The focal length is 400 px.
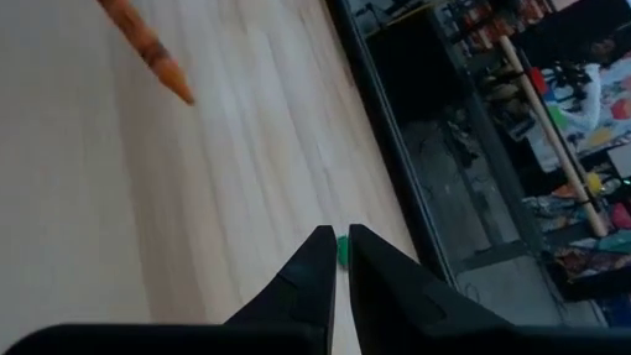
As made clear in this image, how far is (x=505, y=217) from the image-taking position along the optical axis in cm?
263.4

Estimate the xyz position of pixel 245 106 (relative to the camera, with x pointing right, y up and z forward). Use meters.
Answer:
(-0.048, 0.048, 0.274)

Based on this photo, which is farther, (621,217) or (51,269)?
(621,217)

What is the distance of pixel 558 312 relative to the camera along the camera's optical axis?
339.7cm

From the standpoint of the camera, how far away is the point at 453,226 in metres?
2.57

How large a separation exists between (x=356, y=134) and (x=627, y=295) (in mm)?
3468

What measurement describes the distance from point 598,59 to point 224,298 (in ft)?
10.53

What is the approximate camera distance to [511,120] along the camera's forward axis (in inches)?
92.93

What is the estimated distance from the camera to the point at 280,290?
68 mm

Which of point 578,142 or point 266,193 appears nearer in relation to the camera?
point 266,193

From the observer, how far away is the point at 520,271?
10.345 ft

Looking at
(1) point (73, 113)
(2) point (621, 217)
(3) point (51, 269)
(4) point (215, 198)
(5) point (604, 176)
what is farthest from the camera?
(2) point (621, 217)

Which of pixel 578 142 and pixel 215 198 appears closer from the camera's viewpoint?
pixel 215 198

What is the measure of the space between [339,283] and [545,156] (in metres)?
2.54

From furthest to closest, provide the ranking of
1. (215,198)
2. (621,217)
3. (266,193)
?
(621,217), (266,193), (215,198)

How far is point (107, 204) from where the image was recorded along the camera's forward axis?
0.17 metres

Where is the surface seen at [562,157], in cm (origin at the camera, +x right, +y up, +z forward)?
(131.1, 10.6, 217.3)

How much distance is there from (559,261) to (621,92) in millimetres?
1242

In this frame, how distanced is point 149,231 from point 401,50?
91.48 inches

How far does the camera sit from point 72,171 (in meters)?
0.17

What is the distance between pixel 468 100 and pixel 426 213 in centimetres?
215.8

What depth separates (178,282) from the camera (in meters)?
0.18

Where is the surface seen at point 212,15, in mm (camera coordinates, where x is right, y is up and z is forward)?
(-75, 117, 286)
